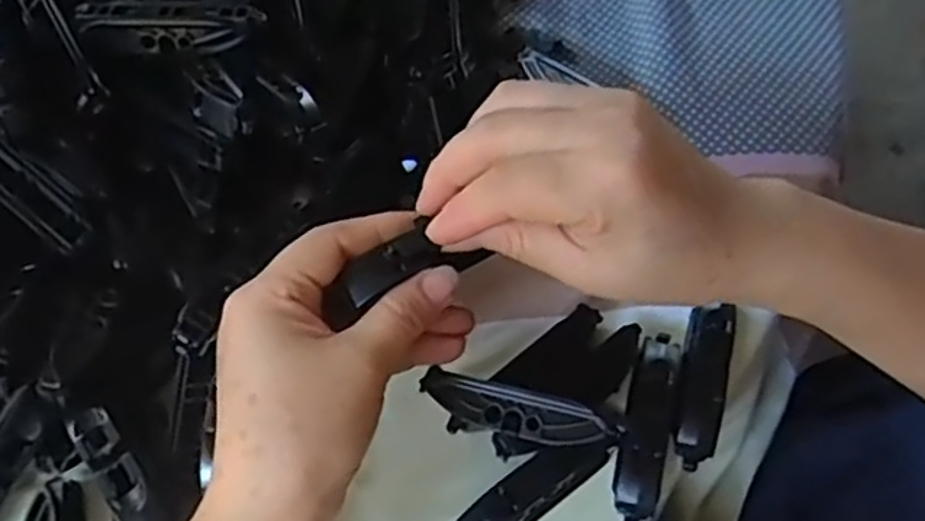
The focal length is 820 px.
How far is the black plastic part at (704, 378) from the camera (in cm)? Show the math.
Opposite edges: (713, 307), (690, 471)
True span ≈ 7.0 cm
Apparent span = √((713 - 690)² + (471 - 307)²) = 166 px
Depth = focal length · true span / apparent span = 820 · 7.0 / 166 = 34.6 cm
